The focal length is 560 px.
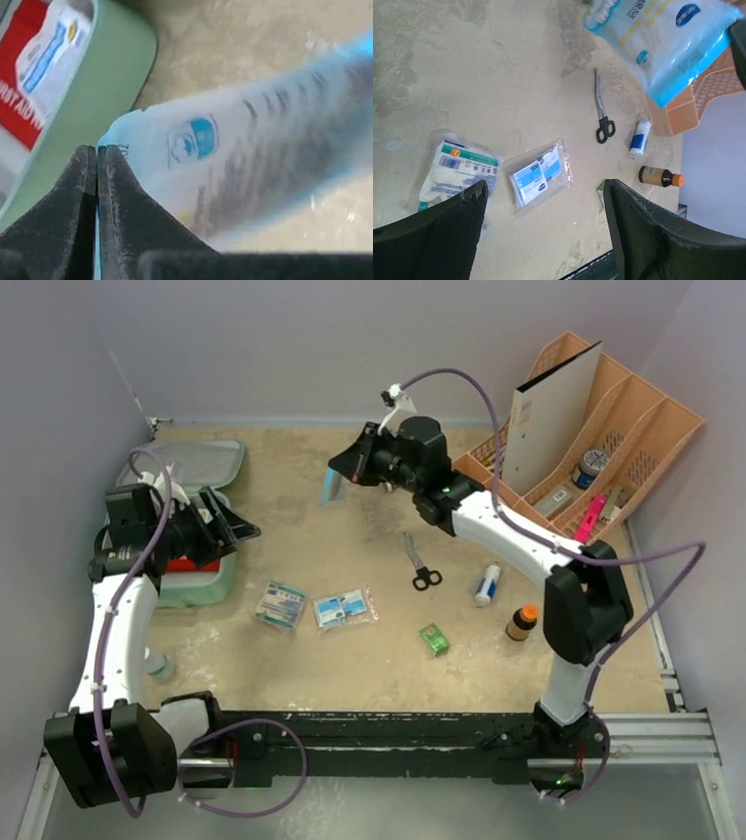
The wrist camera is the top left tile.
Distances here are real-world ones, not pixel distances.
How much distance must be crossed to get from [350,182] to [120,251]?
31.3 centimetres

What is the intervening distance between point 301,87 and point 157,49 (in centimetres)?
28.1

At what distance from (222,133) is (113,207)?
8.5 cm

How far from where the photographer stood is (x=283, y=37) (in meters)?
0.422

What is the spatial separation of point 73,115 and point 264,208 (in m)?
0.256

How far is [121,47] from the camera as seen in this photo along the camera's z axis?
0.443 meters

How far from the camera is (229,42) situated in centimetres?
44.6

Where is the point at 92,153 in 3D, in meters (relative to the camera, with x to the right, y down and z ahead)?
(-0.023, 0.003, 0.135)

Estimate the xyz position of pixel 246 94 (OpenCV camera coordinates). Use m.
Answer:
(0.019, -0.015, 0.189)

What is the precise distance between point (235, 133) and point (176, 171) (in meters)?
0.030

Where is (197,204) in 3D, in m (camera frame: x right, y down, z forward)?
(0.003, 0.019, 0.174)

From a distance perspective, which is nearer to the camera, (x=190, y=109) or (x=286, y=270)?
(x=286, y=270)

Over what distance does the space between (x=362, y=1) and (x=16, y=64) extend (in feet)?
1.025

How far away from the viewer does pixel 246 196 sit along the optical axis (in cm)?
19.4

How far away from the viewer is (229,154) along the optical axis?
0.599 feet

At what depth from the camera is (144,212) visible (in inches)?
3.79

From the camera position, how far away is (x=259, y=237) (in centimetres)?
39.6

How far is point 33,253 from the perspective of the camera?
0.249 ft

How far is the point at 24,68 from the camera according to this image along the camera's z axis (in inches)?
20.03
